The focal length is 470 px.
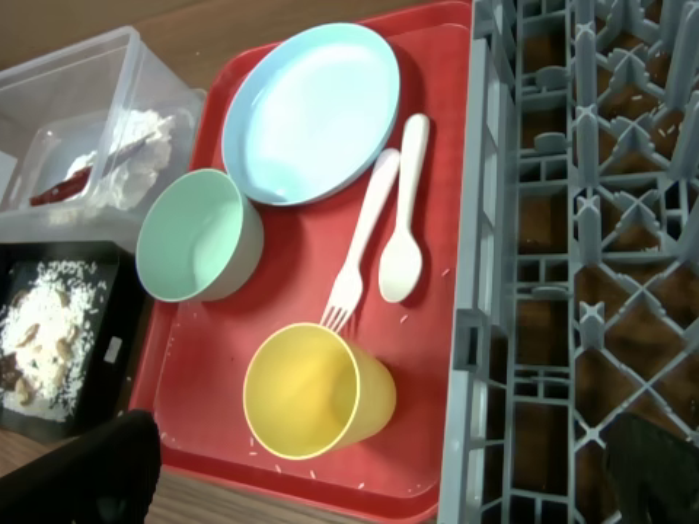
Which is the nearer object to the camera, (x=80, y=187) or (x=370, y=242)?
(x=370, y=242)

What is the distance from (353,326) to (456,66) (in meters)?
0.231

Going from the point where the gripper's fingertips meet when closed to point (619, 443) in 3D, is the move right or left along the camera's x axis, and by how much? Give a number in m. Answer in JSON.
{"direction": "right", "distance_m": 0.046}

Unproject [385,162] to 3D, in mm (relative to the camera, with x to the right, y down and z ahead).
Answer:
(29, -80, 380)

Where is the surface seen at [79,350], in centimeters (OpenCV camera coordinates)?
(-27.3, 9.0, 49.8)

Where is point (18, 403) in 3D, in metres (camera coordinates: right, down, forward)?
(-0.345, 0.148, 0.514)

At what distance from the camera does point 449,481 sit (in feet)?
0.664

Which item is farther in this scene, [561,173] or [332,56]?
[332,56]

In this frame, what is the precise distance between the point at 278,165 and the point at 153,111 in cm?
13.6

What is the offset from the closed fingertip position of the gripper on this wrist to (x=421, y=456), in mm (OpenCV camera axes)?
(41, 92, 211)

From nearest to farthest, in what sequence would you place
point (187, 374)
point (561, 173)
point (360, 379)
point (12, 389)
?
point (360, 379), point (561, 173), point (187, 374), point (12, 389)

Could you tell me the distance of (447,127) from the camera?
373mm

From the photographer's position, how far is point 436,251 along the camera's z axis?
1.132ft

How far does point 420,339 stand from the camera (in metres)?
0.330

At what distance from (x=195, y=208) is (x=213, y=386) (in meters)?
0.165

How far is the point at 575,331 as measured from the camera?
27.9 cm

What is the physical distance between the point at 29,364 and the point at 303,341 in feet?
1.271

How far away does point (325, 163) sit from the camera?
417 millimetres

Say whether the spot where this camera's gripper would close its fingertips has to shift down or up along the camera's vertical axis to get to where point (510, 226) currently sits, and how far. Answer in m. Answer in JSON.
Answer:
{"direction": "up", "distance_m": 0.058}

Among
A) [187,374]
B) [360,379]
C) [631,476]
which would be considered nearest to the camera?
[631,476]

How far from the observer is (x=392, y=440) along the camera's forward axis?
1.044ft

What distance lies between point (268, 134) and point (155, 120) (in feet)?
0.363

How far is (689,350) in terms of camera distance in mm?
239

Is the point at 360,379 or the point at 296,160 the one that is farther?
the point at 296,160

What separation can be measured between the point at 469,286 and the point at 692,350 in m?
0.131

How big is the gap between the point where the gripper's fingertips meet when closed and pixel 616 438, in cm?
4.6

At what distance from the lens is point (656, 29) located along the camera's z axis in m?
0.302
